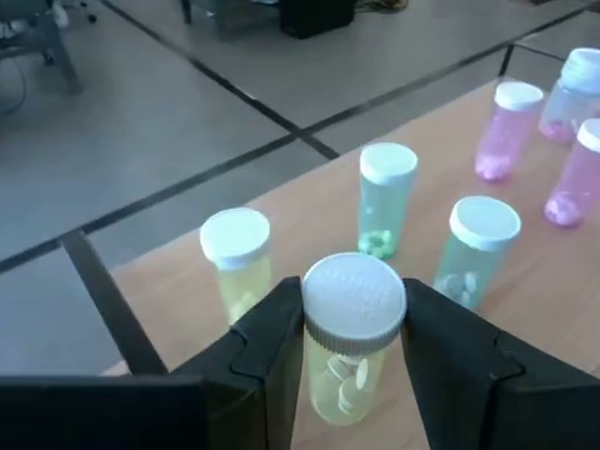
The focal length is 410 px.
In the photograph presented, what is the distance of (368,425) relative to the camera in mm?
163

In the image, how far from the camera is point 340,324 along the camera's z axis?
92 mm

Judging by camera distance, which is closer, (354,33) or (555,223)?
(555,223)

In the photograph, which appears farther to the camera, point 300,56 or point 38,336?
point 300,56

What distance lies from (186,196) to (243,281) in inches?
67.73

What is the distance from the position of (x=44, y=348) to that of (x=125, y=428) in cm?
153.1

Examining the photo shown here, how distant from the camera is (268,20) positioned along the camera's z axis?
3.494 metres

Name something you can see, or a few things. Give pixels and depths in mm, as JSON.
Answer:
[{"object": "standing yellow bottle", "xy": [238, 258], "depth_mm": 151}]

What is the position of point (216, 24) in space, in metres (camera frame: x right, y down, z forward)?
(-0.679, -1.649, 3.365)

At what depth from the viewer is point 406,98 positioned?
2.460m

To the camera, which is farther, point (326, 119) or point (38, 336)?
point (326, 119)

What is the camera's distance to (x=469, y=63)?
281.1 cm

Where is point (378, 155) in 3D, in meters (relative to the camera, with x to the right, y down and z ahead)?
(0.038, -0.033, 0.192)

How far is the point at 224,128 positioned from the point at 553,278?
2163mm

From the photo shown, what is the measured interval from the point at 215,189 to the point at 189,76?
4.045 feet

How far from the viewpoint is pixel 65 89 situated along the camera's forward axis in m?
2.601

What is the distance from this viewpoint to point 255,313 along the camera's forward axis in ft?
0.270

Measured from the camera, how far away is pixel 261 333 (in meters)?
0.073
